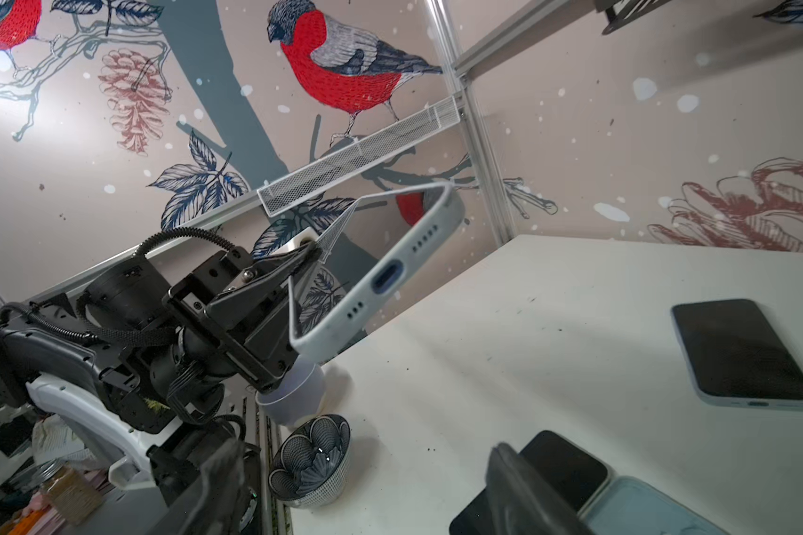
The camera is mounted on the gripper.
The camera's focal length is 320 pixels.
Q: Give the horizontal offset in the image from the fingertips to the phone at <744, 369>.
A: Right by 0.37 m
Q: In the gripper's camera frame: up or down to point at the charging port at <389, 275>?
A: Up
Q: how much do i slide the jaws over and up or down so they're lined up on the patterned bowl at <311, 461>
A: Left by 0.07 m and down by 0.32 m
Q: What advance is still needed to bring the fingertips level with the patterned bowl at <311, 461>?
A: Roughly 0.22 m
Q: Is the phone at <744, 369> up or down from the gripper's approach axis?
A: Down
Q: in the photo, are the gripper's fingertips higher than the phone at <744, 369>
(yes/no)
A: No
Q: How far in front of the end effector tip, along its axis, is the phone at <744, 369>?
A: Roughly 0.17 m
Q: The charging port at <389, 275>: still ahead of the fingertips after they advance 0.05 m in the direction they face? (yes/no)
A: No
